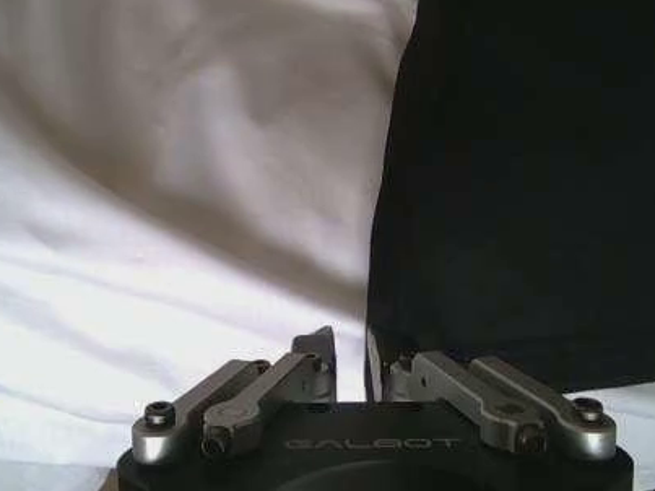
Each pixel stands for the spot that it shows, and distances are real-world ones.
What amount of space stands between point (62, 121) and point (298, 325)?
12.3 centimetres

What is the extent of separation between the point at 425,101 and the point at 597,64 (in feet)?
0.228

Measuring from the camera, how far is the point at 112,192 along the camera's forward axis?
24.2 centimetres

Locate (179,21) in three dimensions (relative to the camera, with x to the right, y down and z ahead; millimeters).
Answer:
(-66, -100, 279)

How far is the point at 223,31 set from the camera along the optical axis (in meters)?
0.273

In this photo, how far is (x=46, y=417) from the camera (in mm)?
262

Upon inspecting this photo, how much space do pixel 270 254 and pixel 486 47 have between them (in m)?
0.119

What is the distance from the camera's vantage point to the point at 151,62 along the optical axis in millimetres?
273

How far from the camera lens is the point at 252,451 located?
0.129 metres

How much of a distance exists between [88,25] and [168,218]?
0.345 feet

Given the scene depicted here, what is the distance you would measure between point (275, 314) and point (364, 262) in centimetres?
4.0

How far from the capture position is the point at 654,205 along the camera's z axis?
251mm

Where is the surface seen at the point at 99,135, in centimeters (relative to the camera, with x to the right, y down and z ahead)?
(-9.1, -4.4, 25.2)

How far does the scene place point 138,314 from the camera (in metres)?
0.241

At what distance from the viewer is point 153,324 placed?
24.2 cm

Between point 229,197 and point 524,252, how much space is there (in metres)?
0.119

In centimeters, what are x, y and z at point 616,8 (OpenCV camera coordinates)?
(11.6, -9.5, 25.1)

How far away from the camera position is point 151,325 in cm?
24.2
